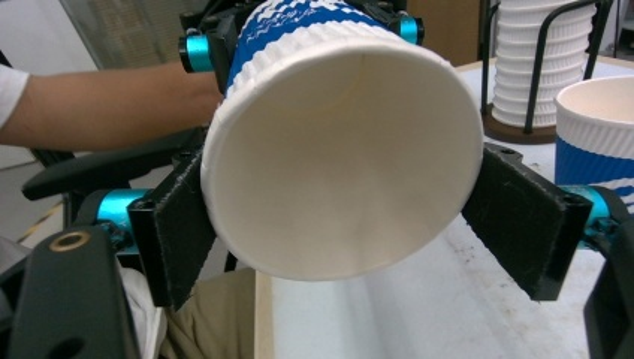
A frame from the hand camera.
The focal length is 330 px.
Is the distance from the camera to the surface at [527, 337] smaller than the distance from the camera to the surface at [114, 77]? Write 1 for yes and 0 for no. 1
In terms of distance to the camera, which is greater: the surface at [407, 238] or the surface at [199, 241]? surface at [407, 238]
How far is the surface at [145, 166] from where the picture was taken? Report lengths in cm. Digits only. 42.0
